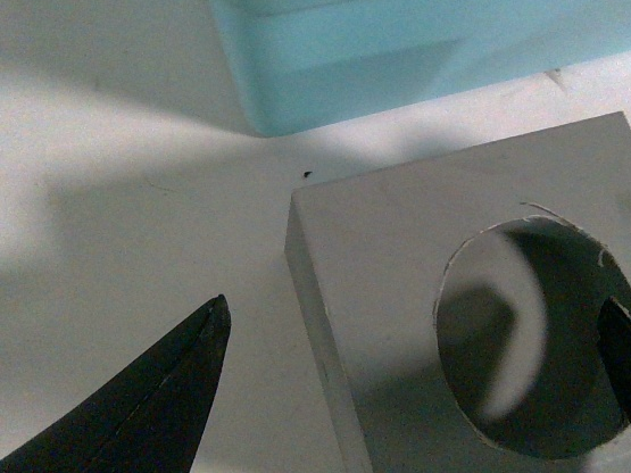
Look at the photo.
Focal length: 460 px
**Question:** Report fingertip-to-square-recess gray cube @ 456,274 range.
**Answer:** 1.4 centimeters

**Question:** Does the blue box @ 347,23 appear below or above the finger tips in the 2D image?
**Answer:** above

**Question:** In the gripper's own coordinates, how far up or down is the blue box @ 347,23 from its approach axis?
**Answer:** up 5.2 centimeters

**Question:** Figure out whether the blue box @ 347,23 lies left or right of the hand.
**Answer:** left

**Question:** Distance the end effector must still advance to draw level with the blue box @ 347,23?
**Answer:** 4.6 centimeters

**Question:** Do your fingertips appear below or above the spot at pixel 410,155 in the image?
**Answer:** below

